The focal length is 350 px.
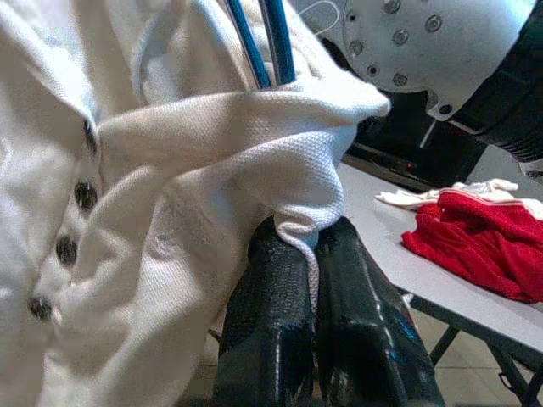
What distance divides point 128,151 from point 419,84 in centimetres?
12.0

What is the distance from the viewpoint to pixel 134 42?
0.091 meters

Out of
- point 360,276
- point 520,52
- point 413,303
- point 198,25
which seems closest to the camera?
point 360,276

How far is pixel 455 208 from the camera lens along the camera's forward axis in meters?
0.524

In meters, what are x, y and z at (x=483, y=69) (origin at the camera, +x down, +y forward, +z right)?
(-0.052, 0.130, 0.080)

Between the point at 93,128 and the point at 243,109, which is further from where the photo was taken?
the point at 93,128

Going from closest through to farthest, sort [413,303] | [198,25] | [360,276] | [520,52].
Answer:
1. [360,276]
2. [198,25]
3. [520,52]
4. [413,303]

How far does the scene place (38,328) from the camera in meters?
0.129

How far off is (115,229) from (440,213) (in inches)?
21.47

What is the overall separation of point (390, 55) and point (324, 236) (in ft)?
0.342

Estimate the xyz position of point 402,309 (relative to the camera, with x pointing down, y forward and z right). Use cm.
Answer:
(1.9, 6.3, 2.4)

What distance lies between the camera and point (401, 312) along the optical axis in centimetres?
6.2

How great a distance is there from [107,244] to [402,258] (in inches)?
17.23

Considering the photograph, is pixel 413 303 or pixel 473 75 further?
pixel 413 303

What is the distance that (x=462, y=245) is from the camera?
48.0cm

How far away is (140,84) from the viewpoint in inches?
3.50

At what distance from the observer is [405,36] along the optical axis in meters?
0.131

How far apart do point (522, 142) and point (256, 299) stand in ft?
0.496

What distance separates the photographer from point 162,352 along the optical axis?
0.303 feet

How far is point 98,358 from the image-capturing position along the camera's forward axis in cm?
11.2

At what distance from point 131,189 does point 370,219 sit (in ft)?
1.786

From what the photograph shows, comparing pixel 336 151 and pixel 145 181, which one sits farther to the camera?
pixel 145 181

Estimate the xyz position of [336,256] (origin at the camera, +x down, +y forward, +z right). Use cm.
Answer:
(1.0, 6.6, 1.2)
